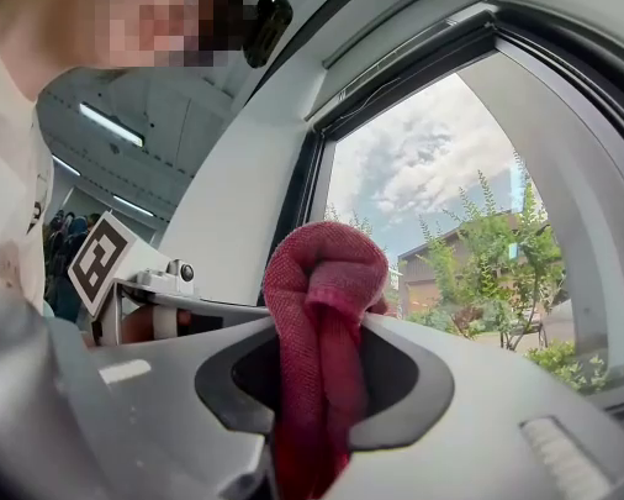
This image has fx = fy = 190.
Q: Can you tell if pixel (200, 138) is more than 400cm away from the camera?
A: no
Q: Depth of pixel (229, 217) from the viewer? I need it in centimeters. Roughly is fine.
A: Its depth is about 42cm.
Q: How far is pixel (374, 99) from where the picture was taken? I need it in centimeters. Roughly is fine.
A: The depth is 43cm.
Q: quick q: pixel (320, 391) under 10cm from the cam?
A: yes
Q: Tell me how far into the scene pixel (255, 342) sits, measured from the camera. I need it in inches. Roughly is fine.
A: It's about 3in away.
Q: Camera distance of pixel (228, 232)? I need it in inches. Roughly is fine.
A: 16in.
